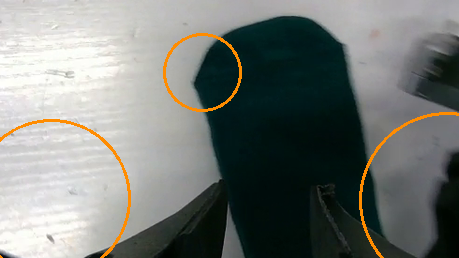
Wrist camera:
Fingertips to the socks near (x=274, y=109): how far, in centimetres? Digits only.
5.8
